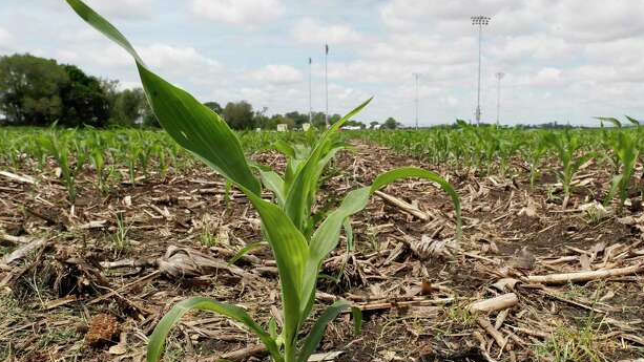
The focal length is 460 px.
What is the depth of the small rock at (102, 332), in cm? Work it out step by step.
Opposite edges: (86, 330), (121, 330)
True span ≈ 13.3 cm
Apparent span = 121 - 86 = 35 px
Distance from the camera = focal length × true span / apparent span = 460 × 13.3 / 35 = 174.8 cm
